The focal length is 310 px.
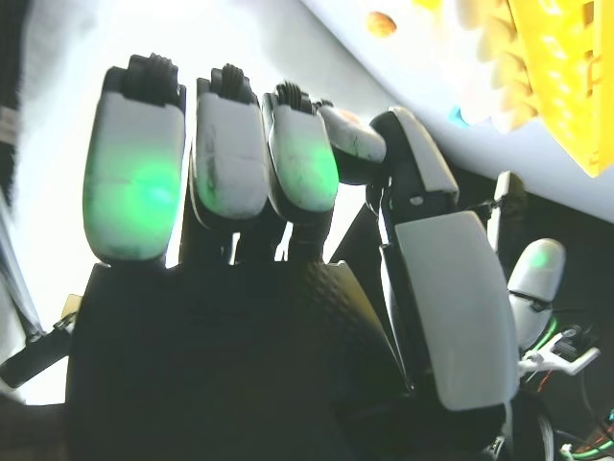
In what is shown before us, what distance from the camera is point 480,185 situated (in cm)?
76.4
